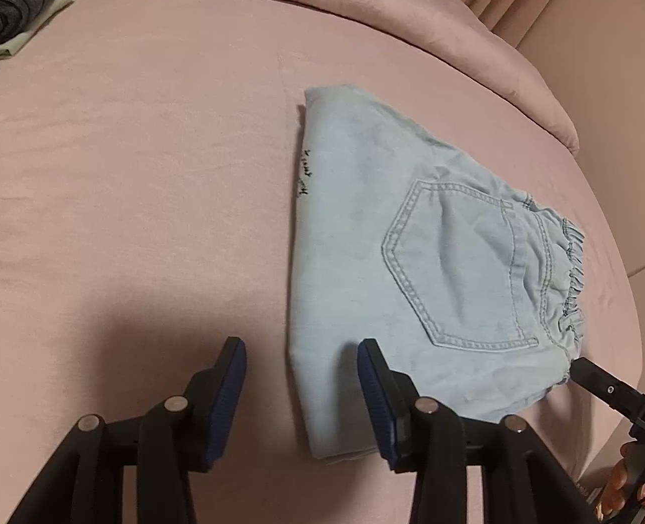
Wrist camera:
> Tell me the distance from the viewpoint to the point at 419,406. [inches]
2.9
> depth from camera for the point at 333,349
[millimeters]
120
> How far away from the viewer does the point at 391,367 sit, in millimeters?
124
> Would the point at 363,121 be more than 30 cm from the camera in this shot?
no
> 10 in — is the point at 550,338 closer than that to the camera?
yes
